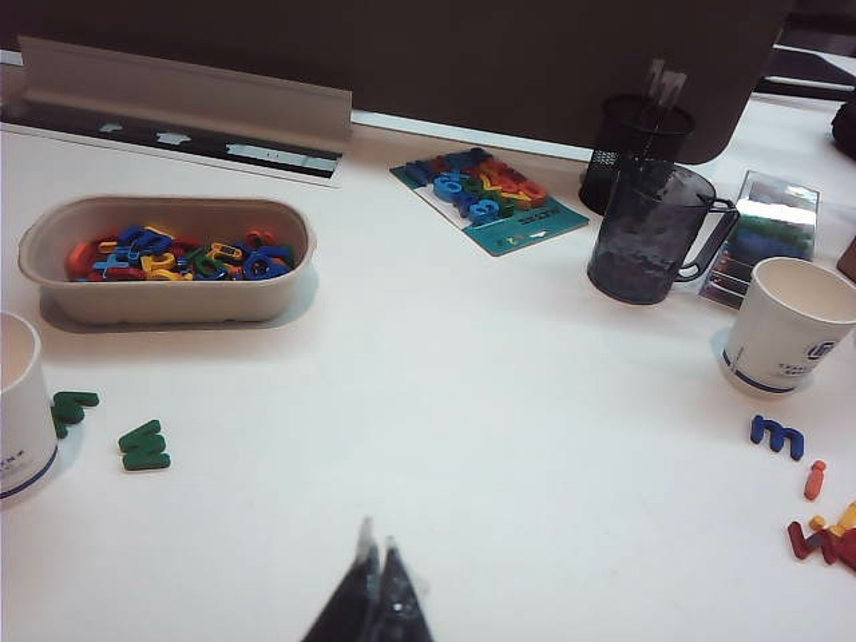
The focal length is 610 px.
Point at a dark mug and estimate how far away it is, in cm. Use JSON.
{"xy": [670, 217], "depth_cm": 46.8}
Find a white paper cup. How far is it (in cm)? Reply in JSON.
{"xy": [804, 290], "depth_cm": 44.0}
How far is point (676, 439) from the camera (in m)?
0.410
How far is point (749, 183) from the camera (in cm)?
62.9
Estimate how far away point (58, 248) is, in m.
0.436
